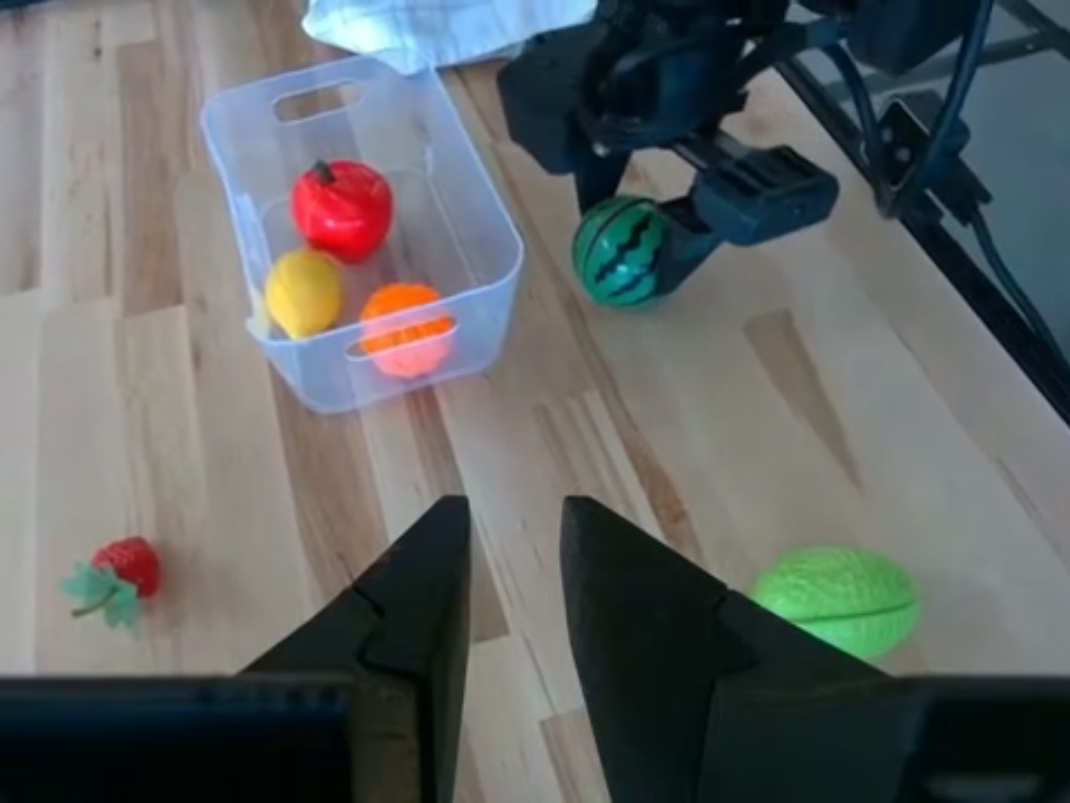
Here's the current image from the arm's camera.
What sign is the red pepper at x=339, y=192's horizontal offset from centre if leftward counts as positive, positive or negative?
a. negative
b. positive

b.

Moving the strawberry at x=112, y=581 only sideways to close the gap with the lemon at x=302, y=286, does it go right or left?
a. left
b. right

b.

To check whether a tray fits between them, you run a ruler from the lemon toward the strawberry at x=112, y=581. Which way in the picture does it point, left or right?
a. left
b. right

a.

